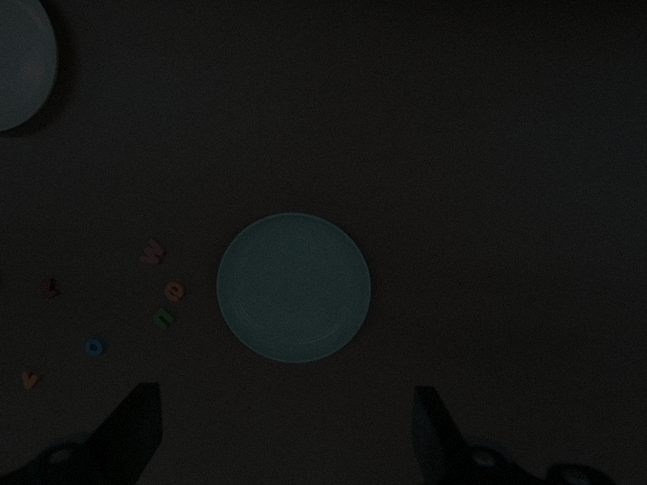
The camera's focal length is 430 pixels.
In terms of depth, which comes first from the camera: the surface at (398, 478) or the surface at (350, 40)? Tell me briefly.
Going with the surface at (350, 40).
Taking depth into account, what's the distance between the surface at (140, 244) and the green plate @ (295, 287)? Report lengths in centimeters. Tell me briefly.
About 21.9 cm, straight-line.
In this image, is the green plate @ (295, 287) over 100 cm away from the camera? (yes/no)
no
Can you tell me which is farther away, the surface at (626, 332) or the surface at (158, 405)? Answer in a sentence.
The surface at (626, 332) is the farther one.
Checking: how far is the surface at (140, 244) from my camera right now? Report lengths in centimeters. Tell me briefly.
Looks like 57.7 cm.
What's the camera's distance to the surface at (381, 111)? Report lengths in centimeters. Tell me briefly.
Close to 53.4 cm.
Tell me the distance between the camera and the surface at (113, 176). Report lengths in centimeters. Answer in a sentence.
I'd estimate 56.4 cm.
